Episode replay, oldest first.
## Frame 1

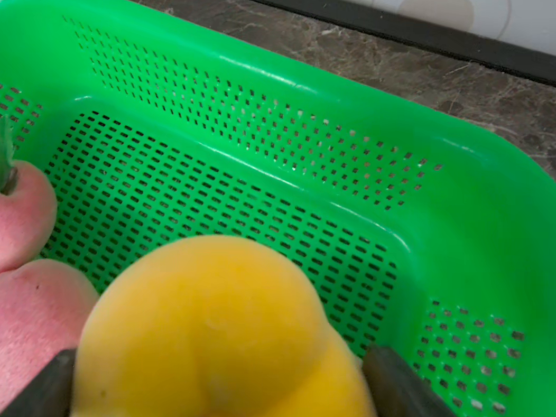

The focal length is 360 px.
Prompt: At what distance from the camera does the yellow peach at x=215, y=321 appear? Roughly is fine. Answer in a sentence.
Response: The yellow peach at x=215, y=321 lies at roughly 8 cm from the camera.

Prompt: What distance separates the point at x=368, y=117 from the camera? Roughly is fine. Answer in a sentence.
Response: Looking through the camera, the point at x=368, y=117 is about 18 cm away.

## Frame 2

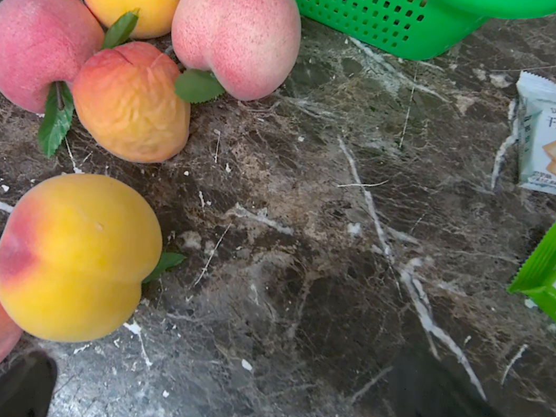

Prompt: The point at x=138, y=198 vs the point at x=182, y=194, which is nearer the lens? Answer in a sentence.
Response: Looking at the point at x=138, y=198 and the point at x=182, y=194, what sits nearer the lens is the point at x=138, y=198.

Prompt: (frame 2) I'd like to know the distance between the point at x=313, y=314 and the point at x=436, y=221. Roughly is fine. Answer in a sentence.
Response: Taking depth into account, the point at x=313, y=314 and the point at x=436, y=221 are 10 cm apart.

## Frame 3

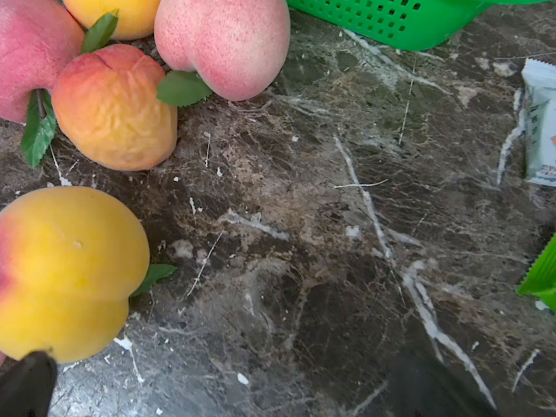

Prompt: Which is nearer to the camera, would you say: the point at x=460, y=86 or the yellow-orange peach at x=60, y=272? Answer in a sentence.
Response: Between the yellow-orange peach at x=60, y=272 and the point at x=460, y=86, the nearer to the camera turns out to be the yellow-orange peach at x=60, y=272.

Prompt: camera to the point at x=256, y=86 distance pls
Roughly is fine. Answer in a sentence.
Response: The point at x=256, y=86 is at a depth of 20 cm.

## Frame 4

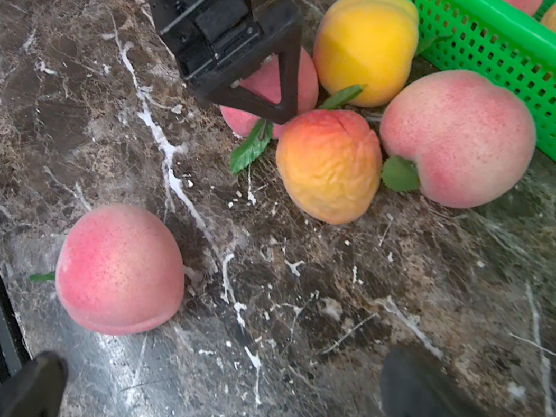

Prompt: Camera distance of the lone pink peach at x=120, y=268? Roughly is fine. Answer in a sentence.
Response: From the lens, the lone pink peach at x=120, y=268 is about 19 cm away.

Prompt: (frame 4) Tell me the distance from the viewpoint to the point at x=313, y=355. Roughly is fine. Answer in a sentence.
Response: From the look of it, the point at x=313, y=355 is 25 cm from the camera.

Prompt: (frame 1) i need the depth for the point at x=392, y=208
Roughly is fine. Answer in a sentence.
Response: The camera sees the point at x=392, y=208 at a depth of 24 cm.

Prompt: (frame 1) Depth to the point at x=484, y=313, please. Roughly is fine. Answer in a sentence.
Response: The distance from the camera to the point at x=484, y=313 is 20 cm.

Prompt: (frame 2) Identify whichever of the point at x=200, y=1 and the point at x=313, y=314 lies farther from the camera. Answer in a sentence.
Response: Of the point at x=200, y=1 and the point at x=313, y=314, the one farther from the camera is the point at x=313, y=314.

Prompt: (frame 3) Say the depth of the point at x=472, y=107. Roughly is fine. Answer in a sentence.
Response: The distance between the camera and the point at x=472, y=107 comes out to 26 cm.

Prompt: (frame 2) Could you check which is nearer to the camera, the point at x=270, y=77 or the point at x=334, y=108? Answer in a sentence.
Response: Between the point at x=334, y=108 and the point at x=270, y=77, the nearer to the camera turns out to be the point at x=270, y=77.

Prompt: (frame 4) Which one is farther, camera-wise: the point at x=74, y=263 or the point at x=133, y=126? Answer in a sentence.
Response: From the camera's viewpoint, the farther of the point at x=74, y=263 and the point at x=133, y=126 is the point at x=133, y=126.

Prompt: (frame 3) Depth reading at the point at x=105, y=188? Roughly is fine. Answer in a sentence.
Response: The distance between the lens and the point at x=105, y=188 is 23 cm.

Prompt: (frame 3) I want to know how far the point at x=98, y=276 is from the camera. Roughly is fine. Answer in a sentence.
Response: The point at x=98, y=276 has a depth from the camera of 16 cm.

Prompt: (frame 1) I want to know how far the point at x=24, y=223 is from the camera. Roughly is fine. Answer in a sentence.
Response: The z-distance from the camera to the point at x=24, y=223 is 21 cm.

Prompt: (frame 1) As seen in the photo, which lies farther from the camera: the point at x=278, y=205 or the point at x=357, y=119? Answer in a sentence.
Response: Of the two, the point at x=278, y=205 and the point at x=357, y=119, the farther is the point at x=278, y=205.

